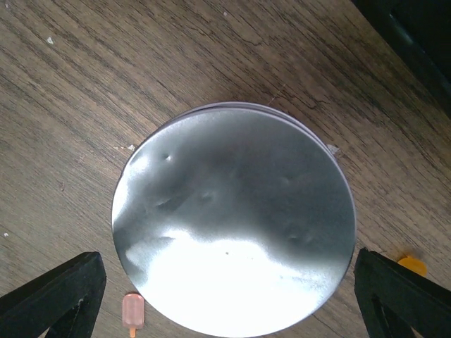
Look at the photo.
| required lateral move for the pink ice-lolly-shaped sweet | left |
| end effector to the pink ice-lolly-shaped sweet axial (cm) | 6 |
